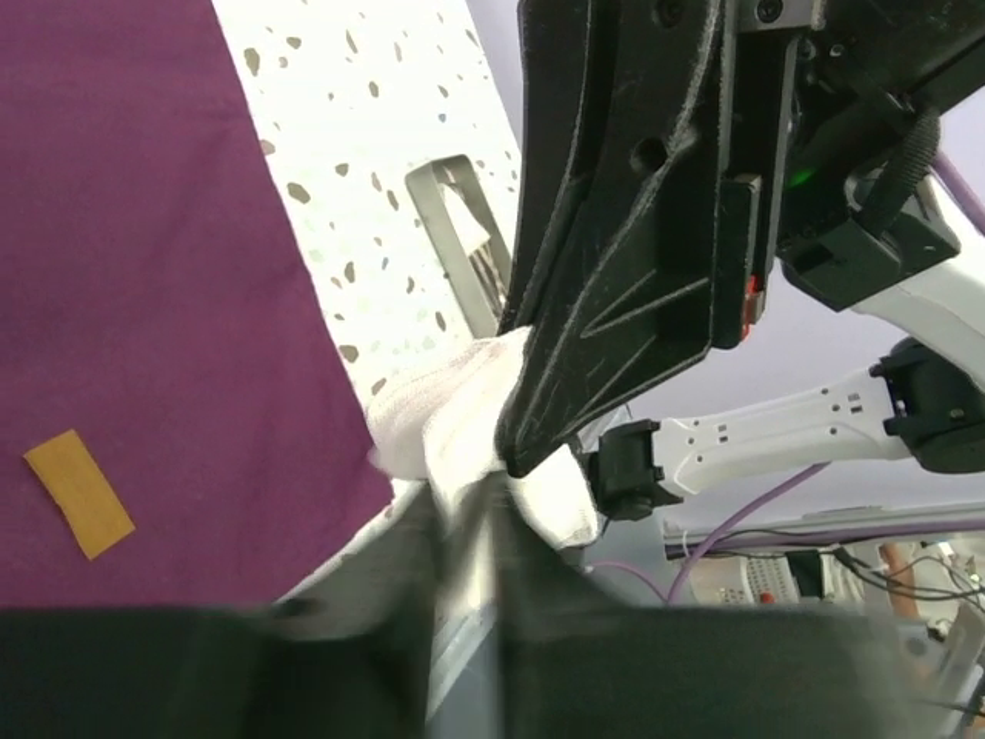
From the image, estimate how long the small orange-brown strip really is.
=> Roughly 0.059 m.
